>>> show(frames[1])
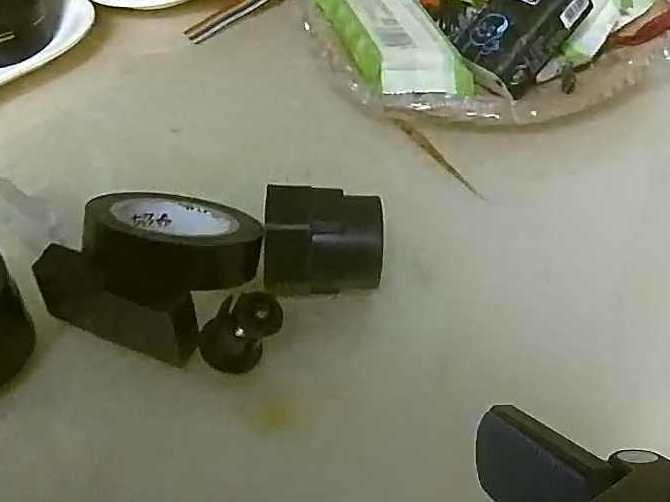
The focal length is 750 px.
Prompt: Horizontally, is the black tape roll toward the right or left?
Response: left

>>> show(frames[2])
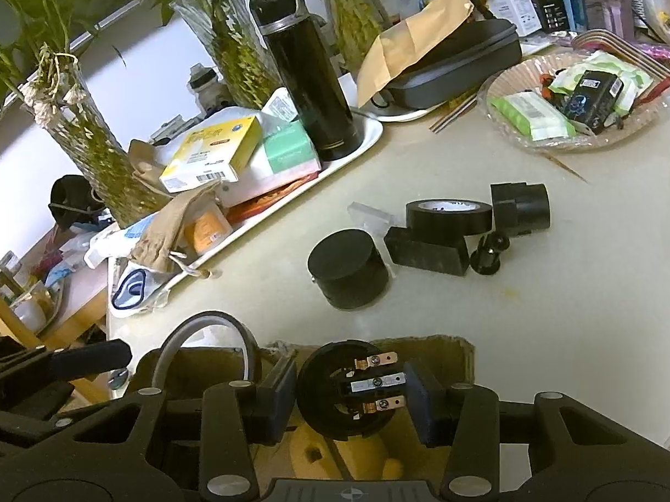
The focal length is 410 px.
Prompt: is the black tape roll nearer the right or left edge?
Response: right

